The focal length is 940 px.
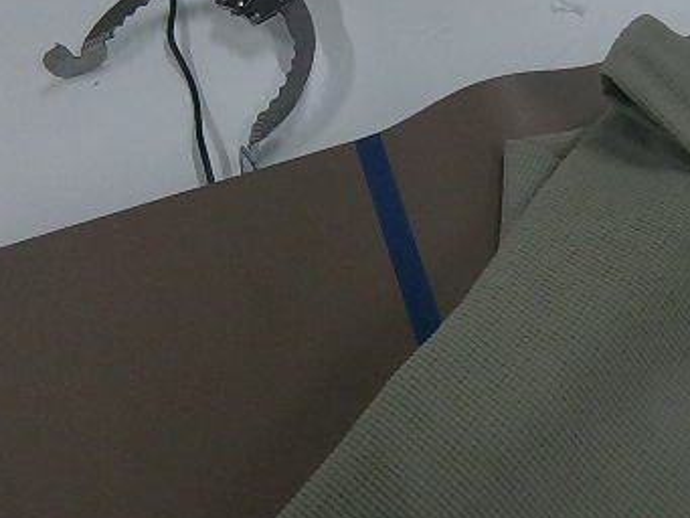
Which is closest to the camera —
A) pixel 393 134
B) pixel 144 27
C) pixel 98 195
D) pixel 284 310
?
pixel 284 310

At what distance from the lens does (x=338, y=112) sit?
0.50 metres

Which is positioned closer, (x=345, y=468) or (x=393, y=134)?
(x=345, y=468)

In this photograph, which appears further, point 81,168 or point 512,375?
point 81,168

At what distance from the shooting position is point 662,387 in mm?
291

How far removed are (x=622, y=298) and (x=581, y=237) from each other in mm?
26

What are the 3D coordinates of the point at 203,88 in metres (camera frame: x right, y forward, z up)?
(-0.078, 0.526, 0.095)

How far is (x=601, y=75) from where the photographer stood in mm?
318

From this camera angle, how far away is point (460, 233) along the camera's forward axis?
0.33 m

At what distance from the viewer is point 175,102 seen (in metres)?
0.52

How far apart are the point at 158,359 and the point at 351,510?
0.09 metres

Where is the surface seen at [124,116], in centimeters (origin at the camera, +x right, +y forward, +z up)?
(-12.0, 52.5, 7.9)

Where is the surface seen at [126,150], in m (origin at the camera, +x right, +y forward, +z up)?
(-0.116, 0.513, 0.058)

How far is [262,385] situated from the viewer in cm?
31.9

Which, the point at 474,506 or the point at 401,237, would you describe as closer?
the point at 474,506

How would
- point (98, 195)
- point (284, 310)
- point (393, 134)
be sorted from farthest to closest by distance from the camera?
1. point (98, 195)
2. point (393, 134)
3. point (284, 310)

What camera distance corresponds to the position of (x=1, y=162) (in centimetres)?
52.4

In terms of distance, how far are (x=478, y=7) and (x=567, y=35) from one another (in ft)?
0.18

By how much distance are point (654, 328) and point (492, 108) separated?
0.10 m

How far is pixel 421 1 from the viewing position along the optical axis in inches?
20.84

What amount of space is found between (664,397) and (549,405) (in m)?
0.04

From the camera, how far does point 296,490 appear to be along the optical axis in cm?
30.1

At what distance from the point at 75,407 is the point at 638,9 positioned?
0.35m
